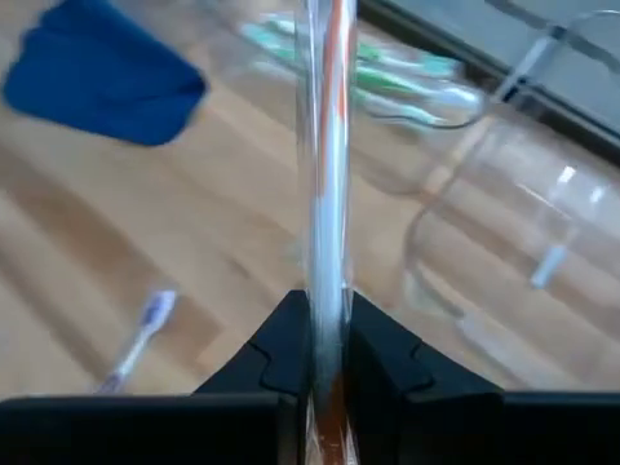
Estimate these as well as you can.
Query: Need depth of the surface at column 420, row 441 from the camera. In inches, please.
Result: 2.1 inches
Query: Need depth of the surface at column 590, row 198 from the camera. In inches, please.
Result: 14.2 inches
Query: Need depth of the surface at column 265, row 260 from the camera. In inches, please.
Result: 12.8 inches
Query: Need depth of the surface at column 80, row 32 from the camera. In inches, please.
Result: 15.7 inches
